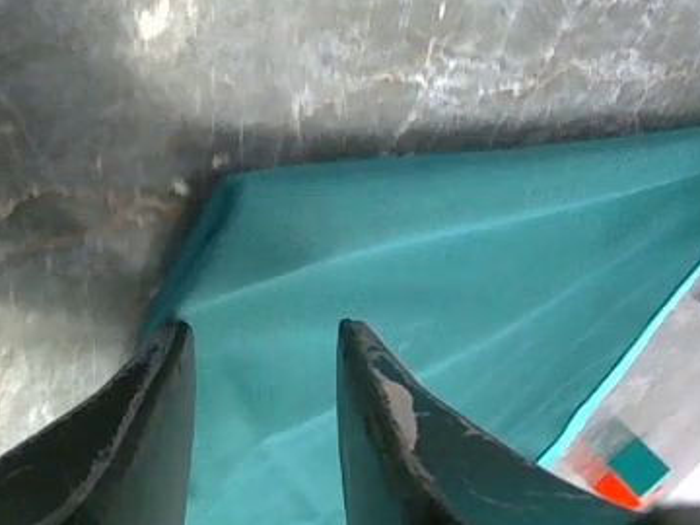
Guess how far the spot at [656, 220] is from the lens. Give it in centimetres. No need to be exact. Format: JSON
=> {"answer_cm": 26}
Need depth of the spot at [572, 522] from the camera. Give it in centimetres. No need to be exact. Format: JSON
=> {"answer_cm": 7}
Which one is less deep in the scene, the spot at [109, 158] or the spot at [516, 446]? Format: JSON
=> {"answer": "spot at [109, 158]"}
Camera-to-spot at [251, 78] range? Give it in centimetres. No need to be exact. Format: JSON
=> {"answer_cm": 12}
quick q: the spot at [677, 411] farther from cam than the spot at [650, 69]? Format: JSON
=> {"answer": true}
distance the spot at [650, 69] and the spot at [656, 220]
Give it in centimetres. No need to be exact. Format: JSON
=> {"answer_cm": 7}
